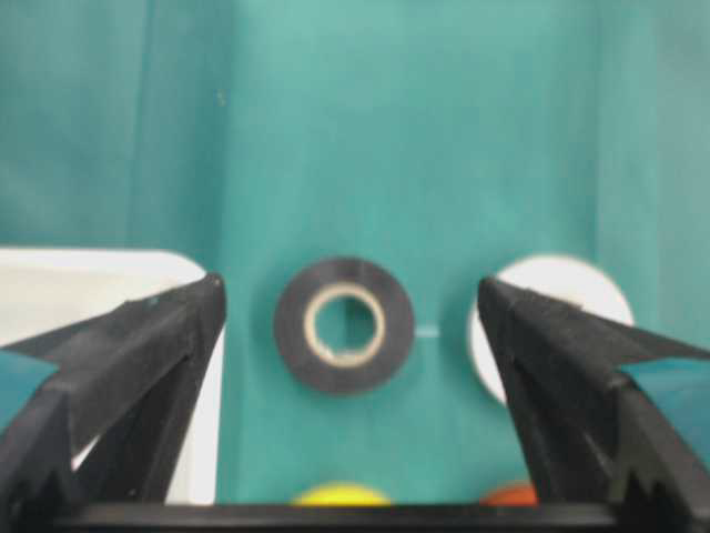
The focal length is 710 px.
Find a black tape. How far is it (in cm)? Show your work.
Location: (316, 372)
Edge pixels: (274, 325), (413, 325)
Apparent size = 413 - 274 = 139 px
Actual size ≈ 6.6 cm
Depth = focal length · actual size / apparent size = 710 · 6.6 / 139 = 33.7 cm
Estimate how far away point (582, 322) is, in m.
0.113
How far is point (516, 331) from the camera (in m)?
0.127
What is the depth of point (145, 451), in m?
0.121
